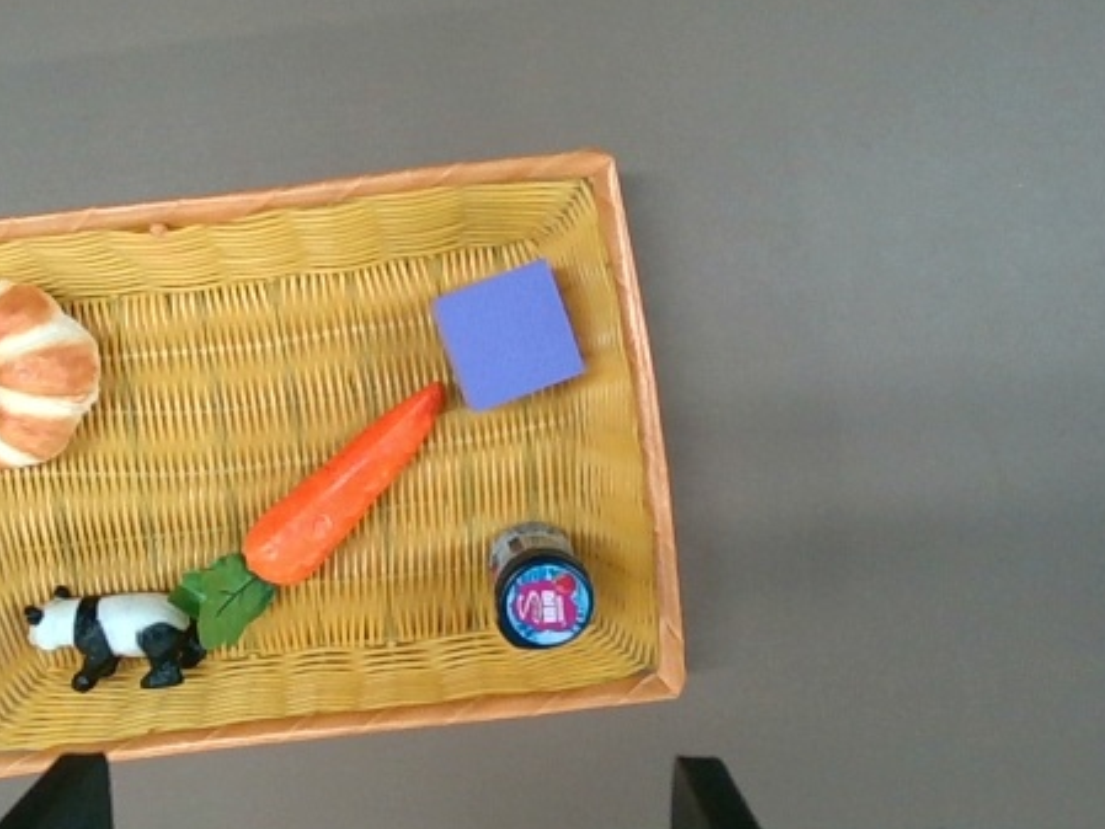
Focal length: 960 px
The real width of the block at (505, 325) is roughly 61 mm.
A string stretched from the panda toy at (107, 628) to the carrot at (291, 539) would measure 116 mm.
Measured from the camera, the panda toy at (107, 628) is 518 mm away.
